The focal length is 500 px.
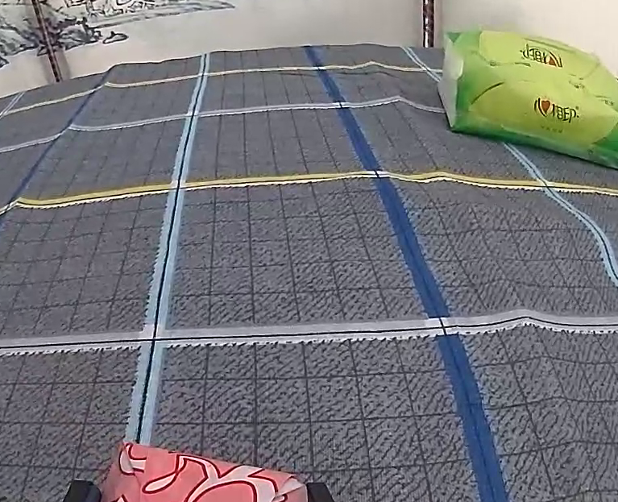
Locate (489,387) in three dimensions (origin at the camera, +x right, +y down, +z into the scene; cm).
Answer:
(6.1, 4.1, 15.2)

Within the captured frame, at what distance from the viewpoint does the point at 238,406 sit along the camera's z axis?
0.477 feet

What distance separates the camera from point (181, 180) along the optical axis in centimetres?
26.2

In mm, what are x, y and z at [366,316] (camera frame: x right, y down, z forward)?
(21, 23, 178)

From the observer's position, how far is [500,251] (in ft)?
0.701

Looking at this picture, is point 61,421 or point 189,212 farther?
point 189,212

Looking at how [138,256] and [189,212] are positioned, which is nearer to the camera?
[138,256]

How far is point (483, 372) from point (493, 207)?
0.111 metres

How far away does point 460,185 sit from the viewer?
259mm

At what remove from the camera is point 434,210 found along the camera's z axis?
9.33 inches

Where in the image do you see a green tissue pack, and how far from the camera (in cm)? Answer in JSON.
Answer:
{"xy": [541, 97], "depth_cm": 28.4}

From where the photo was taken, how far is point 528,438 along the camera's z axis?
0.137m

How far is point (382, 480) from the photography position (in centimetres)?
12.6

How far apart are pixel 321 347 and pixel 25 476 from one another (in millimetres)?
106

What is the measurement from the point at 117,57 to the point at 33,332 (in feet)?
1.746

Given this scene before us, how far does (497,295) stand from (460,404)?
2.30 inches

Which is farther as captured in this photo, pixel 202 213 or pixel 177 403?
pixel 202 213

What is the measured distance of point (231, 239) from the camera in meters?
0.217
